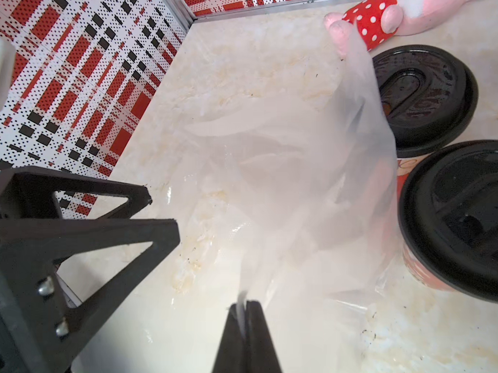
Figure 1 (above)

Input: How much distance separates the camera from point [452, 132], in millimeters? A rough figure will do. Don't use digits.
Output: One hundred sixty-seven millimetres
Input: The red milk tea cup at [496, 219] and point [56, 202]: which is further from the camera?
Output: Point [56, 202]
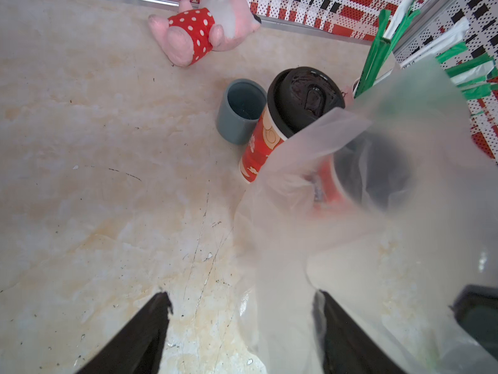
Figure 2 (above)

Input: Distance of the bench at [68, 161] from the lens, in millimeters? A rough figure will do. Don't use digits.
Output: Two hundred seventy-nine millimetres
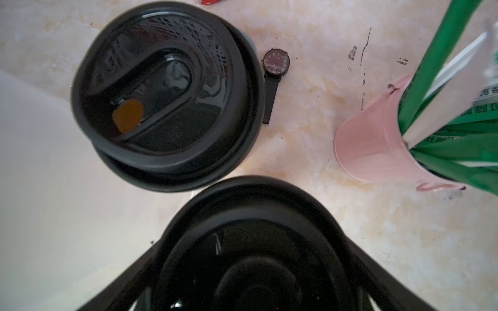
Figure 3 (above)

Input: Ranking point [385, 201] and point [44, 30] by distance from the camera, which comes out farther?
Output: Point [44, 30]
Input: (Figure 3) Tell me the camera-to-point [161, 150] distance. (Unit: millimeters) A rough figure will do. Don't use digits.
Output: Seventy-one millimetres
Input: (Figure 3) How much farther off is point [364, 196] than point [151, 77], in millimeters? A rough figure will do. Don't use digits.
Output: One hundred sixty-four millimetres
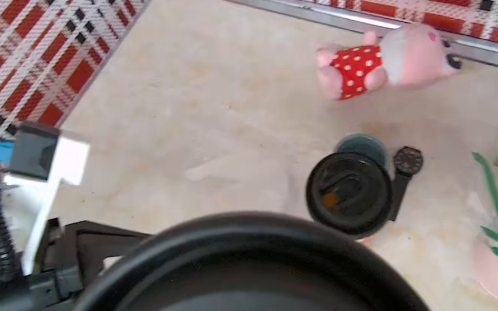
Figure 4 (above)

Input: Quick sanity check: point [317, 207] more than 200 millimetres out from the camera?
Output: Yep
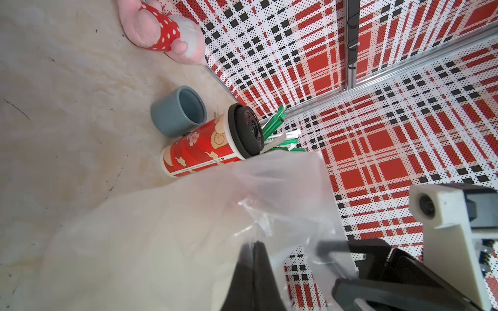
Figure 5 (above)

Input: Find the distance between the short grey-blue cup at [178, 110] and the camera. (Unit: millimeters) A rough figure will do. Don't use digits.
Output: Two hundred ninety-nine millimetres
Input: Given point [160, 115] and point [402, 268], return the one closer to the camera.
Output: Point [402, 268]
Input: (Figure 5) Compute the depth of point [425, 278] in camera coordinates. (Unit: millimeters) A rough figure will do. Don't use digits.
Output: One hundred fifty-three millimetres
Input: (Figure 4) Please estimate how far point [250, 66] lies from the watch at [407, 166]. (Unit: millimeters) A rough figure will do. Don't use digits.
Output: Three hundred twenty-four millimetres
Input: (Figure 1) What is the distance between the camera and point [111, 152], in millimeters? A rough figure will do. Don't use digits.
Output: Six hundred sixty millimetres
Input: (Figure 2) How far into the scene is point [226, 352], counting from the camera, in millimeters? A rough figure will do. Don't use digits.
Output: Two hundred eighty-one millimetres
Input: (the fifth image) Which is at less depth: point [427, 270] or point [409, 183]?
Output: Point [427, 270]
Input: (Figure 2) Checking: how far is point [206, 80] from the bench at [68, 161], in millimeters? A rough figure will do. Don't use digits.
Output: Two hundred sixty millimetres
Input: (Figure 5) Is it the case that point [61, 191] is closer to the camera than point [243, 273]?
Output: Nope
